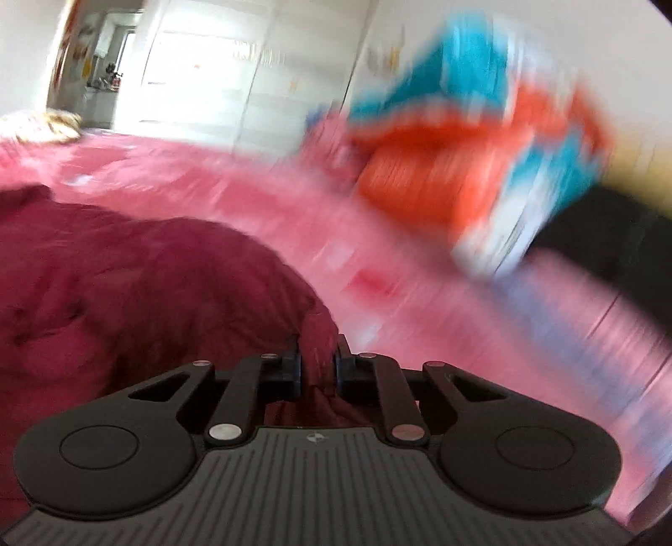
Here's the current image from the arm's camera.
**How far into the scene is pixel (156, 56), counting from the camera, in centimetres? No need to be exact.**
156

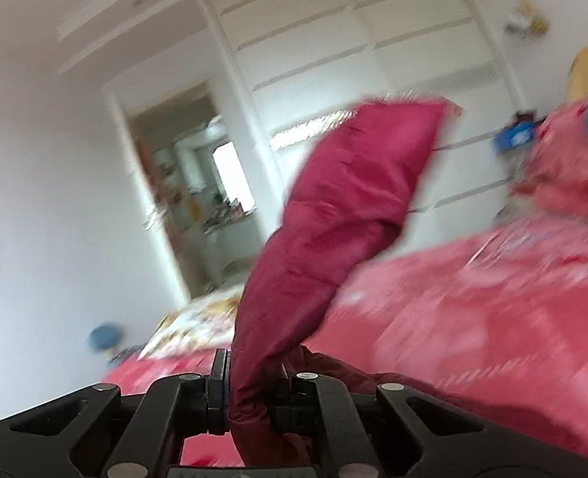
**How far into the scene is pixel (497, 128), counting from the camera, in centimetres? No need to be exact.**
210

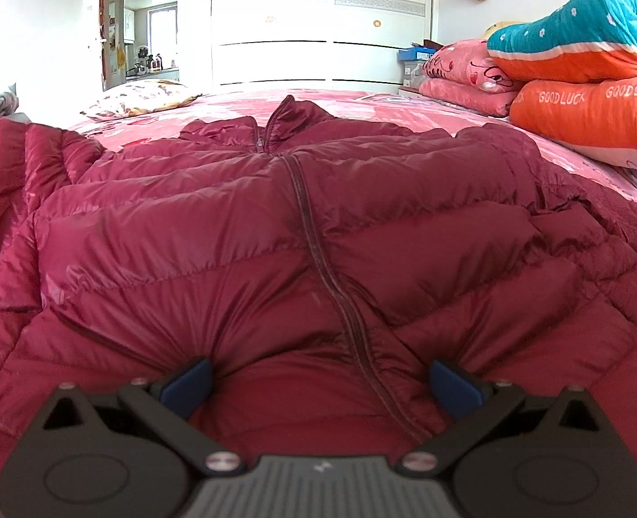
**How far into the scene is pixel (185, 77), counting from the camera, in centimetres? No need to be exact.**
217

